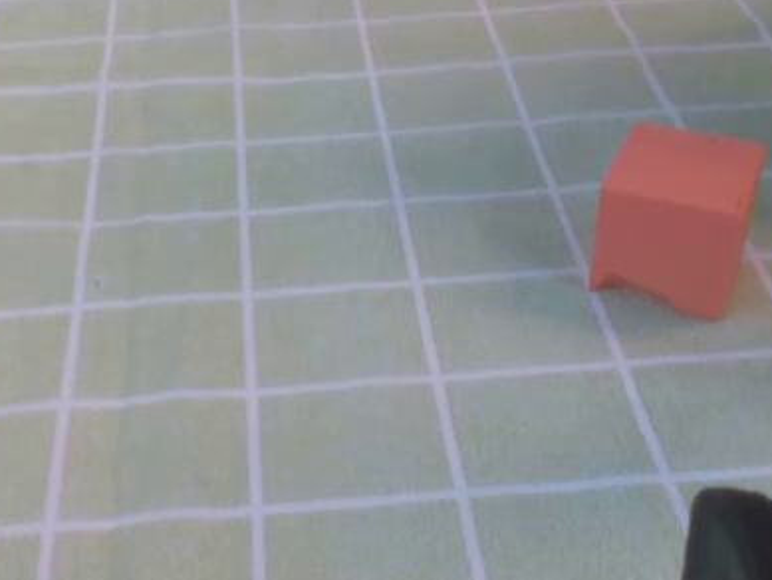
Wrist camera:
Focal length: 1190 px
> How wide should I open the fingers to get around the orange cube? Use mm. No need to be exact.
37
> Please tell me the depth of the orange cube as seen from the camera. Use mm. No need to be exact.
305
